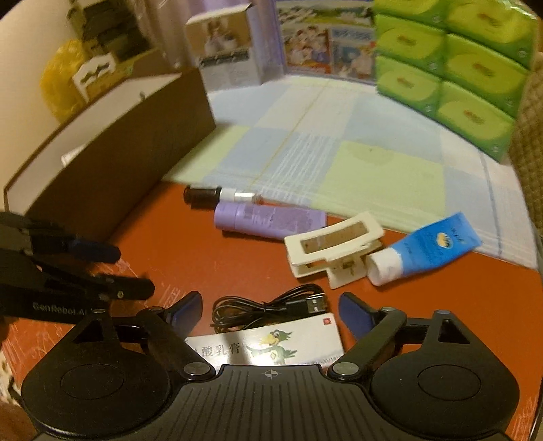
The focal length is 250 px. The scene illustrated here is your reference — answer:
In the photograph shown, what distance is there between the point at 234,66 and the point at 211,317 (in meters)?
0.488

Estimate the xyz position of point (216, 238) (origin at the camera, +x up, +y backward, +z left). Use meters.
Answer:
(-0.004, -0.266, 0.059)

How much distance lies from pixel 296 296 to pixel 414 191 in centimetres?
18.7

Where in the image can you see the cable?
[268, 307]

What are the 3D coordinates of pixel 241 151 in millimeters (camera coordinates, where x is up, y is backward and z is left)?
(119, -347, 44)

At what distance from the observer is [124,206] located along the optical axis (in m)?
0.303

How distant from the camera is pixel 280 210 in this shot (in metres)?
0.253

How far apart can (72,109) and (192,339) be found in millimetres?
1652

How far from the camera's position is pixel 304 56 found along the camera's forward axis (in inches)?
17.50

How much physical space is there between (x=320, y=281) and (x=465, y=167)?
0.265 metres

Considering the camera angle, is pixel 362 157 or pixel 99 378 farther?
pixel 362 157

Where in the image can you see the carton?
[268,346]

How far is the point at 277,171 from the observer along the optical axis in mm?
310

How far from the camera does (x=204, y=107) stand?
0.356 m

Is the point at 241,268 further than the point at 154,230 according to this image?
No

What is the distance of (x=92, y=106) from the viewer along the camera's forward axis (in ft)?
1.205

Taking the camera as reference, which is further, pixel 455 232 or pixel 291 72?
pixel 291 72

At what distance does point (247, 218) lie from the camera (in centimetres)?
24.4

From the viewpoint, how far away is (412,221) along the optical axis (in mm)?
237
